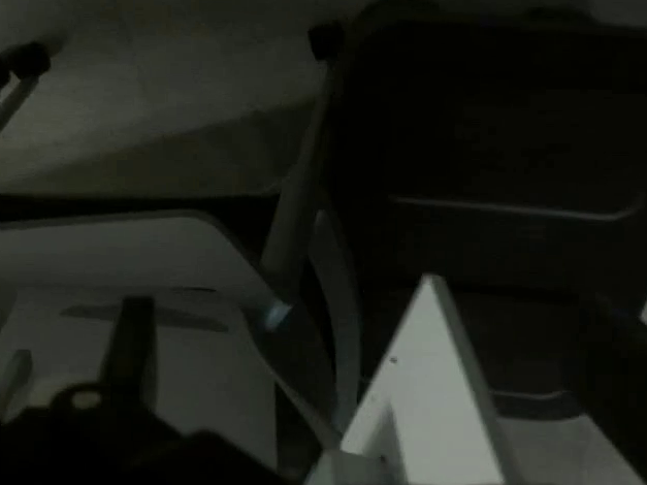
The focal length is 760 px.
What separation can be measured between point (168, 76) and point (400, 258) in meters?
0.481

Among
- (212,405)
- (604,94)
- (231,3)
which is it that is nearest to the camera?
(212,405)

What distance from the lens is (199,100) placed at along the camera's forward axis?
1227 millimetres

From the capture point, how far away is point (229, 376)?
671 millimetres

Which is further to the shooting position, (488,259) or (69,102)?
(69,102)

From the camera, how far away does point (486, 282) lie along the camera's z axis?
107.6 cm

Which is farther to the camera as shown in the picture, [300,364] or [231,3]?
[231,3]

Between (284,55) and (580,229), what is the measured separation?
1.668ft

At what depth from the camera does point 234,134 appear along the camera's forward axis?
126.3cm

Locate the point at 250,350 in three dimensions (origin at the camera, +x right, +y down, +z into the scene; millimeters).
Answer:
(-69, 101, 706)

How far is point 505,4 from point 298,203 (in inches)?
24.67

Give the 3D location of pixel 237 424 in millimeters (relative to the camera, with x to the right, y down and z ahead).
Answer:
(-71, 151, 623)

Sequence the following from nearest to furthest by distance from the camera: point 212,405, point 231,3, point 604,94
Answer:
point 212,405, point 604,94, point 231,3

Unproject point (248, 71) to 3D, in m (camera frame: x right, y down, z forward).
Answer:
(-0.121, -0.273, 1.206)

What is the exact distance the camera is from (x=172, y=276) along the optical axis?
0.589 metres

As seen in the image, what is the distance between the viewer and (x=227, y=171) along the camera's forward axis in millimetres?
1299

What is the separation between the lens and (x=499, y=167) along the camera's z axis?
98.1 cm

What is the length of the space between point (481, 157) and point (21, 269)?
1.963ft

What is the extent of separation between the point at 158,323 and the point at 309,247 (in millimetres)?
163

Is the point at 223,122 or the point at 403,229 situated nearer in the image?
the point at 403,229

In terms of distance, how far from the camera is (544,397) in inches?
46.88

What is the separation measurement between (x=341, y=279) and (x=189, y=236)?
272mm

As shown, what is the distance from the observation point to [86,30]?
3.795 ft
